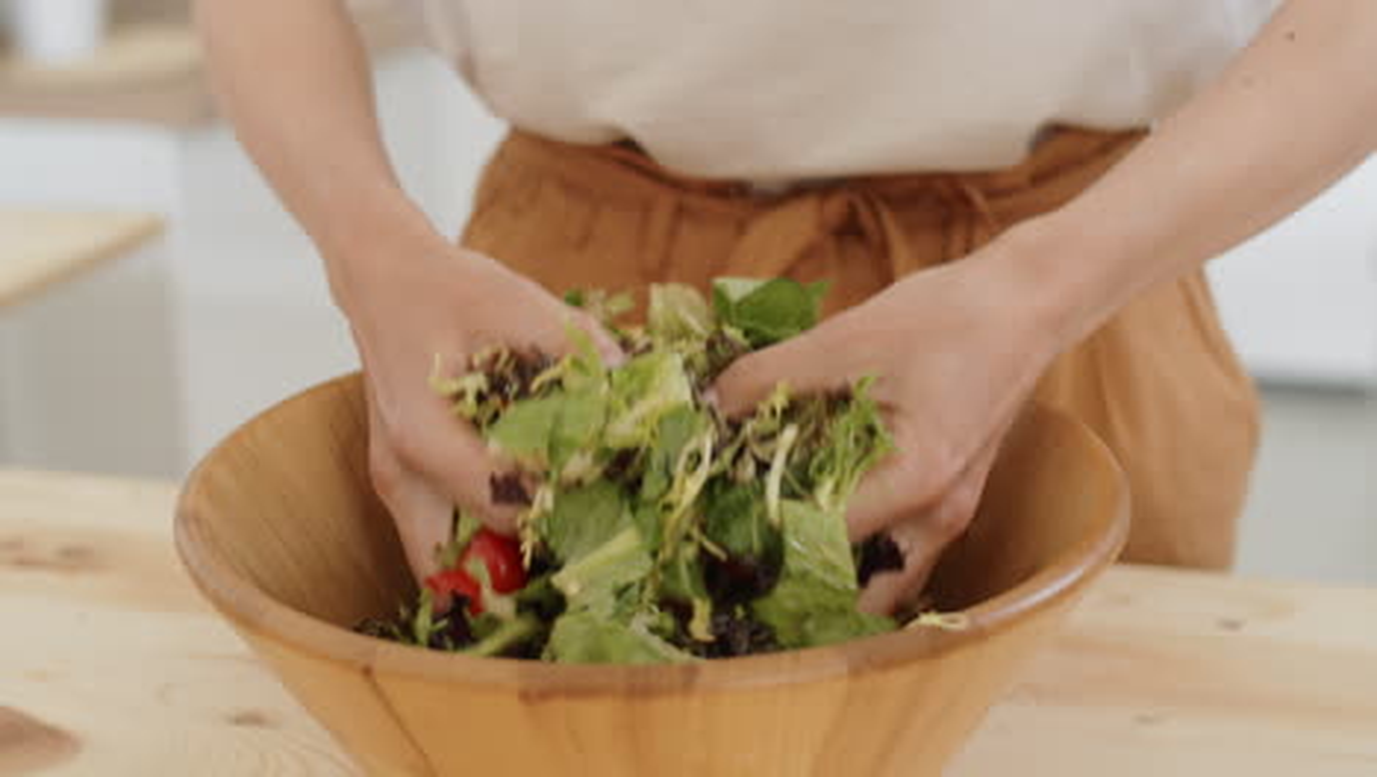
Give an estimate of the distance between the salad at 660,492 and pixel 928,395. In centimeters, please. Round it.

10 centimetres.

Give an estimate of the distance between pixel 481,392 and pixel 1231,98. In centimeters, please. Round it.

32 centimetres.

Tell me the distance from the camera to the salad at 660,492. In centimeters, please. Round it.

94 centimetres.

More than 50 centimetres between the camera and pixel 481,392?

Yep.

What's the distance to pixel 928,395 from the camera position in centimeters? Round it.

95 centimetres.

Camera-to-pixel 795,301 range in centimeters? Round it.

104 centimetres.

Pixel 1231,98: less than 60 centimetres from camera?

Nope.

